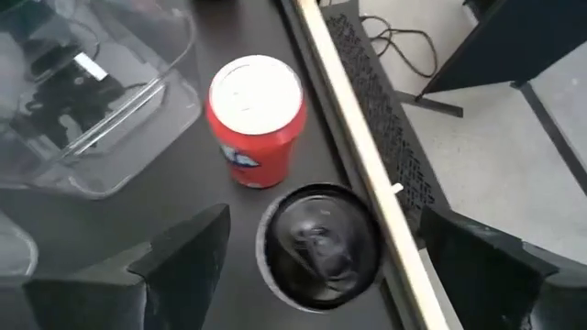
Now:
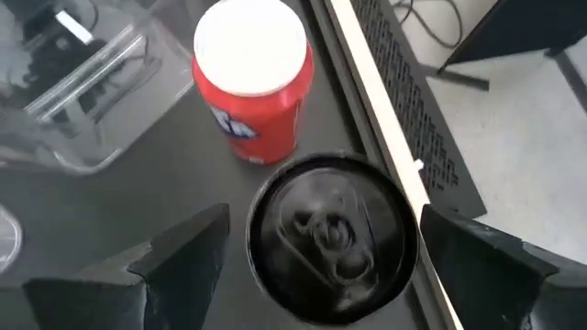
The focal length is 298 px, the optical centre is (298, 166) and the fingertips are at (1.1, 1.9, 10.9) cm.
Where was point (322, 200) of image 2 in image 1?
[314, 217]
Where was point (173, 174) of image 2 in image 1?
[179, 198]
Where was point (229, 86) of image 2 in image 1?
[237, 127]
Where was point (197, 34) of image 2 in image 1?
[214, 88]
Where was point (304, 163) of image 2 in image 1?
[300, 191]
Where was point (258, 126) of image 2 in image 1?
[259, 158]
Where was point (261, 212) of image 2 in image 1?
[270, 225]
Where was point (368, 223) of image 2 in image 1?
[349, 234]
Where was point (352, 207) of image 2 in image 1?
[338, 223]
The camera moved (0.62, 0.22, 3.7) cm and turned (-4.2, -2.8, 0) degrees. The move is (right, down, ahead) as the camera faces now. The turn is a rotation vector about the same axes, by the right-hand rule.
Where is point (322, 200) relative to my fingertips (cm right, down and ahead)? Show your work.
Match in image 1: (314, 217)
Lens distortion: small
Corrected for the turn = (314, 217) rotated by (4.2, 2.8, 0) degrees = (328, 195)
Parallax in x = 328 - 322 = 6 px, too small to triangulate
Depth by eye ≈ 10.1 cm
Right of the camera = (x - centre x) * depth / focal length = (322 - 298) * 10.1 / 298 = 0.8 cm
Down from the camera = (y - centre y) * depth / focal length = (200 - 166) * 10.1 / 298 = 1.2 cm
From the fingertips = (right, down, depth) - fingertips = (0.8, 1.2, 10.1) - (1.1, 1.9, 10.9) = (-0.3, -0.7, -0.8) cm
Would closing now pinch that exact spot? yes
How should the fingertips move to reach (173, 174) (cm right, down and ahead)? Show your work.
Match in image 1: (179, 198)
Lens distortion: small
Corrected for the turn = (179, 198) rotated by (4.2, 2.8, 0) degrees = (196, 176)
Parallax in x = 196 - 173 = 23 px
Pixels from centre = 196 - 298 = -102 px
Depth = (focal length * move right - pixels from centre * move ahead) / parallax = (298 * 0.62 - (-102) * 3.7) / 23 = (184.76 - (-377.4)) / 23 = 562.16 / 23 = 24.4 cm
Right of the camera = (x - centre x) * depth / focal length = (173 - 298) * 24.4 / 298 = -10.2 cm
Down from the camera = (y - centre y) * depth / focal length = (174 - 166) * 24.4 / 298 = 0.7 cm
From the fingertips = (right, down, depth) - fingertips = (-10.2, 0.7, 24.4) - (1.1, 1.9, 10.9) = (-11.3, -1.2, 13.5) cm
Would closing now pinch that exact spot? no
